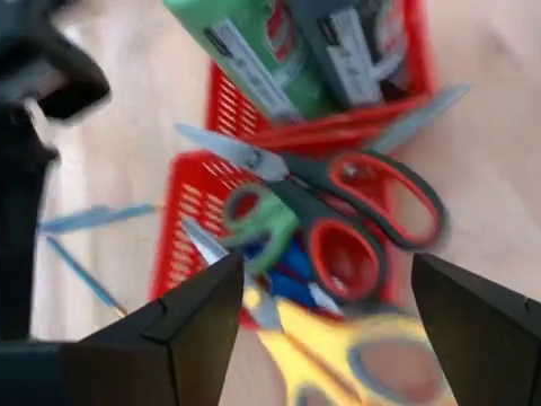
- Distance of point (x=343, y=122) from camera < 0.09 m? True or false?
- False
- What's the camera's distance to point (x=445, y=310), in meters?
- 0.084 m
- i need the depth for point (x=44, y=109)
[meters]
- 0.159 m
